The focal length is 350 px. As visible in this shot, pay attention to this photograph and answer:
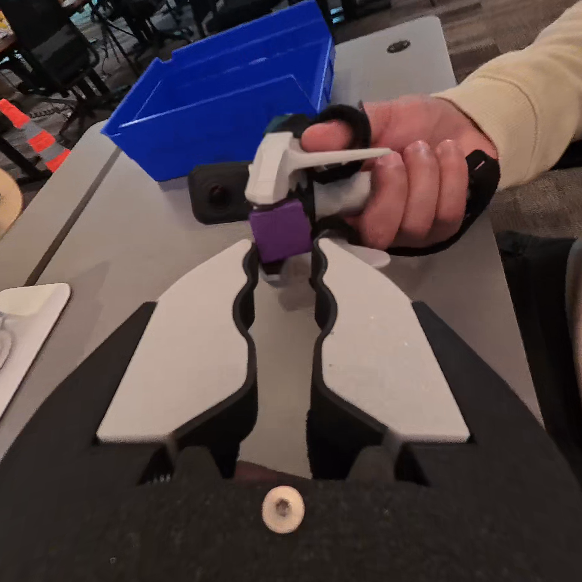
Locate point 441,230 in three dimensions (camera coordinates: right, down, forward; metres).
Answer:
(0.094, -0.039, 0.213)

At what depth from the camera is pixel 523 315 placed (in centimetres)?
38.0

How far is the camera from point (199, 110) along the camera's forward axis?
401 mm

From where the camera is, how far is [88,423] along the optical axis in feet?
0.22

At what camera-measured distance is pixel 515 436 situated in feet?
0.21

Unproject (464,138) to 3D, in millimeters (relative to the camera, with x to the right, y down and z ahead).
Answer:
(117, -104, 225)

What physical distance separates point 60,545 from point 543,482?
0.07 m

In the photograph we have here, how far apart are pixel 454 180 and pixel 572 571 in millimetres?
186

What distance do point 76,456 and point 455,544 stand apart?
0.196 feet

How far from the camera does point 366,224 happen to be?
7.90 inches

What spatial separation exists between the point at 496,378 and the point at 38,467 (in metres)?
0.09

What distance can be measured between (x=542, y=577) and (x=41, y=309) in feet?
1.76

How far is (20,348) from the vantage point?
0.42 m

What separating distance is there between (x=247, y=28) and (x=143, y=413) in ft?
1.98

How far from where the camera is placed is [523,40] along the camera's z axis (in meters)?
1.56

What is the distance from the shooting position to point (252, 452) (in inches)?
10.39

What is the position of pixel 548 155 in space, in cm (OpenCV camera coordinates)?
(19.2, -10.3, 25.2)

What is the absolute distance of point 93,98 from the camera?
2852 millimetres
